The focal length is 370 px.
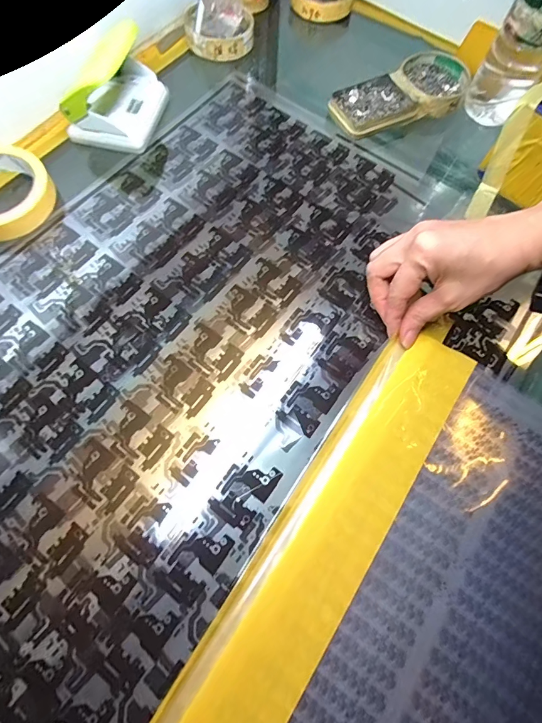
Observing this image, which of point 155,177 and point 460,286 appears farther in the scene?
point 155,177

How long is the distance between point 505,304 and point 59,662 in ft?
1.45

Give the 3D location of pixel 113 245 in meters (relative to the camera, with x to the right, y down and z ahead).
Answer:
(-0.148, -0.110, 0.350)

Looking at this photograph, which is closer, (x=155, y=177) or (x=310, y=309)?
(x=310, y=309)

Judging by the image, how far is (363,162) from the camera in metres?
0.41

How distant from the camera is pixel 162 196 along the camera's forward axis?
37.5cm

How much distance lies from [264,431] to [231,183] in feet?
0.85

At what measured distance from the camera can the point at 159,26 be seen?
1.498 ft

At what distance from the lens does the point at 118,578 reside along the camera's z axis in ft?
0.83

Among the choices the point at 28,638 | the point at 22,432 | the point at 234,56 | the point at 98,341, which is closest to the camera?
the point at 28,638

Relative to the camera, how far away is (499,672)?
0.787 ft

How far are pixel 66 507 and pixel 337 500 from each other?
7.73 inches

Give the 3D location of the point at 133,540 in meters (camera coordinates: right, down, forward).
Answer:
(-0.096, 0.126, 0.262)

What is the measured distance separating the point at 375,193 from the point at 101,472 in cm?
36.8

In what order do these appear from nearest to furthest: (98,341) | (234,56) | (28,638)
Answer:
(28,638) → (98,341) → (234,56)

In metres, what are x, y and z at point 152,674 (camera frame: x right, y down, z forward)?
(-0.075, 0.198, 0.235)

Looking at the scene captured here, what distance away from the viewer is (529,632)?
0.25 m

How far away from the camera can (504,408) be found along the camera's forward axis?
30.6 cm

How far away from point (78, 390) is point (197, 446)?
107 millimetres

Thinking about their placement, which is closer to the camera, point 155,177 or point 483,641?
point 483,641

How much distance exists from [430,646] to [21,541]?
0.934 feet

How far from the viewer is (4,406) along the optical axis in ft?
0.96

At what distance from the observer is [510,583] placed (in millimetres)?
258
